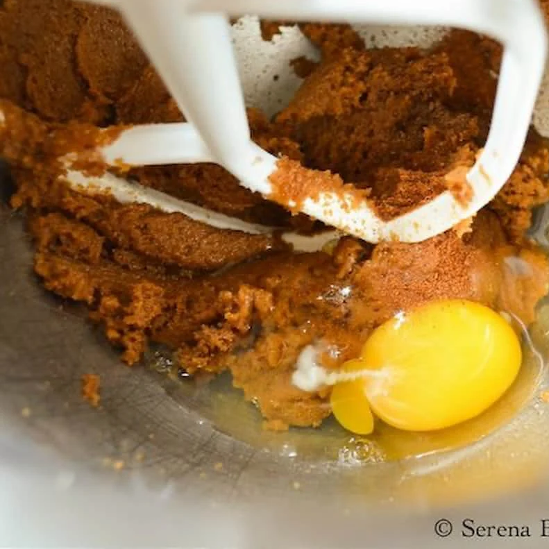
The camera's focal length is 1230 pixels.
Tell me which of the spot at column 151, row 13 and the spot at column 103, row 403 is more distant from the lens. the spot at column 103, row 403
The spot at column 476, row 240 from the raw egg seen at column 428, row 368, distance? 3.8 cm
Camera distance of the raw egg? 30.2 cm
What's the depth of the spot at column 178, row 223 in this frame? 31.1 cm
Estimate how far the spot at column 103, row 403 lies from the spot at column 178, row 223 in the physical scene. 5.0 cm
